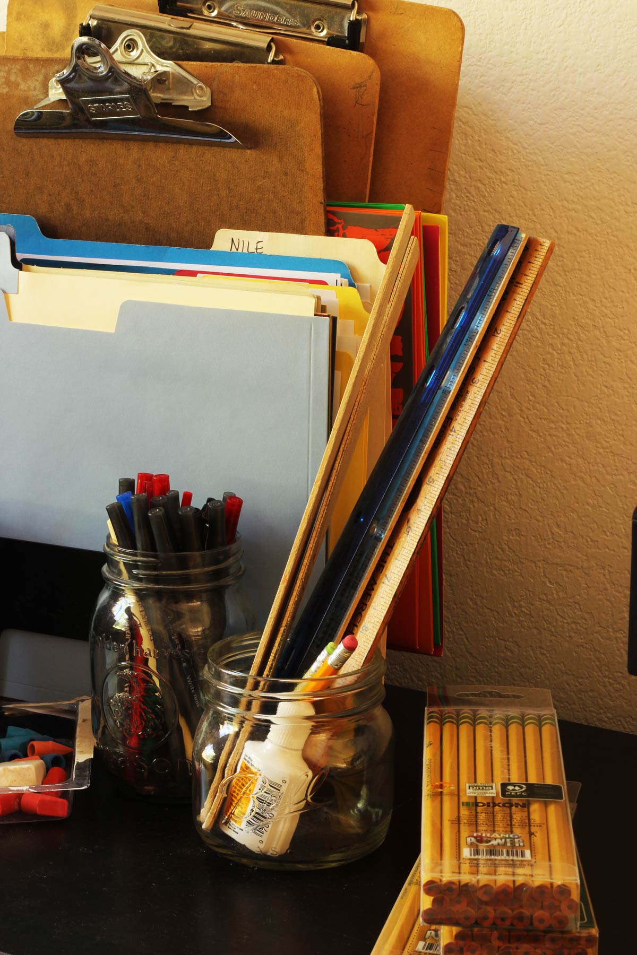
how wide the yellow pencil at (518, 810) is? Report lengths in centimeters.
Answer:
0.6 centimetres
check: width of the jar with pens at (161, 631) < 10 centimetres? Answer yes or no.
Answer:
yes
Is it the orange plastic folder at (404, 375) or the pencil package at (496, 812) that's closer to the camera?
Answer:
the pencil package
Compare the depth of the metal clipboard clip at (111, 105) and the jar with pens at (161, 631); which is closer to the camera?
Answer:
the jar with pens
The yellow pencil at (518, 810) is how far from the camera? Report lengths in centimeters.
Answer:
54.1 centimetres
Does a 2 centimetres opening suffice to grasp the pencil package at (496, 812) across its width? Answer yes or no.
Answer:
no
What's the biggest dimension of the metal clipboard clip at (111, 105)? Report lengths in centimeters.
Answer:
12.8 centimetres
